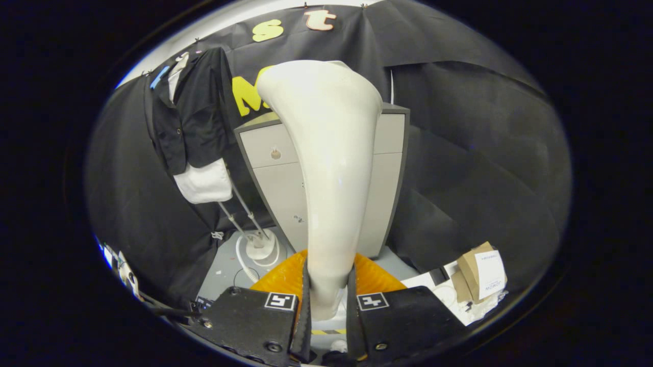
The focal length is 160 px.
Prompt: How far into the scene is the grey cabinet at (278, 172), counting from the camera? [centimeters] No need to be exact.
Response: about 51 centimeters

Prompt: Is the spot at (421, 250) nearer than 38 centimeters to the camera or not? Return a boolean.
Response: false

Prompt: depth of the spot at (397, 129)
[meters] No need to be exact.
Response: about 0.40 meters

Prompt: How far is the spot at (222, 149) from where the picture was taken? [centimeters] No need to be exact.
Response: about 48 centimeters

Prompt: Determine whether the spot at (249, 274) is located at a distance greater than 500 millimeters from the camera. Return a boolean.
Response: true

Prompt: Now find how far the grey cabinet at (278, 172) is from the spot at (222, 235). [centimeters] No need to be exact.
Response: about 138 centimeters

